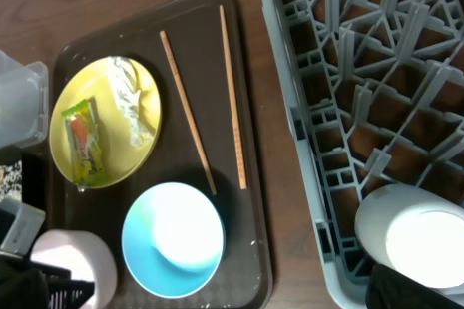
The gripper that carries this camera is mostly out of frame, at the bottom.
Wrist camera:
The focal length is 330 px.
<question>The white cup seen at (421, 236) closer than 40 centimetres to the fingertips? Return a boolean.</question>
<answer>True</answer>
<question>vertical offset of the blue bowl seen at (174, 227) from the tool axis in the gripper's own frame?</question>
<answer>Down: 14.2 centimetres.</answer>
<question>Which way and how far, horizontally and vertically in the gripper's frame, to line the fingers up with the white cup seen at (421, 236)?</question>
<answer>Right: 14.2 centimetres and down: 5.0 centimetres.</answer>
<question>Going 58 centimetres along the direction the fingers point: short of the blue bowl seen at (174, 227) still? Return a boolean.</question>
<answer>False</answer>
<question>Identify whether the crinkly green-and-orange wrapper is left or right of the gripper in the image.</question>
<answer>Left.</answer>
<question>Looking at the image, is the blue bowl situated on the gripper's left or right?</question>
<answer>Left.</answer>
